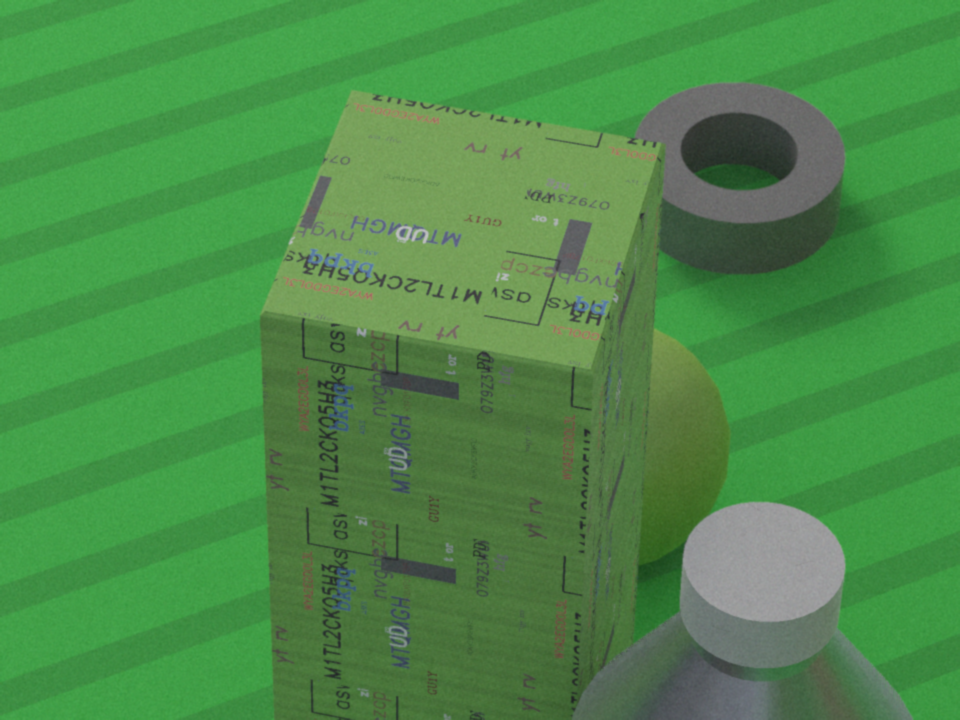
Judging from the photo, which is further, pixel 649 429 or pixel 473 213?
pixel 649 429

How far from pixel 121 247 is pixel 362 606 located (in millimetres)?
277

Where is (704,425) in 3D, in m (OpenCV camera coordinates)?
(0.054, 0.016, 0.923)

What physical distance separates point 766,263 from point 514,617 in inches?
10.94

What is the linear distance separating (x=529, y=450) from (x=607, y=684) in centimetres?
4.9

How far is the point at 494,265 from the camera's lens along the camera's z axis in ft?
2.416

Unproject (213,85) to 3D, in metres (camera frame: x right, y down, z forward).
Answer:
(-0.076, -0.078, 1.081)

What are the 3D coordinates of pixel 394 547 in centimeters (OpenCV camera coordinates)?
(-1.7, 3.8, 76.3)

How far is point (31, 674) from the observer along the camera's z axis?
0.924 metres

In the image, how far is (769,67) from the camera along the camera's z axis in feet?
3.576

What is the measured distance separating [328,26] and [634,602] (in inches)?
11.65

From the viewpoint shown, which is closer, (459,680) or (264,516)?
(459,680)

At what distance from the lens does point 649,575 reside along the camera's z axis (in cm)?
95.0

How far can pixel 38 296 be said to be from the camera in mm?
1018

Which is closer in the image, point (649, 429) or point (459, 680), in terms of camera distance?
point (459, 680)

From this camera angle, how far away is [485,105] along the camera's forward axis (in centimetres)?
107.6

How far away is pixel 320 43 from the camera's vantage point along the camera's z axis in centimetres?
109.4

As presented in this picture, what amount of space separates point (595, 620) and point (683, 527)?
5.53 inches

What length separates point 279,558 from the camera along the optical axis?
0.774m

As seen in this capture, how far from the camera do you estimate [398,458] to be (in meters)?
0.745

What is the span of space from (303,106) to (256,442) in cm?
13.2
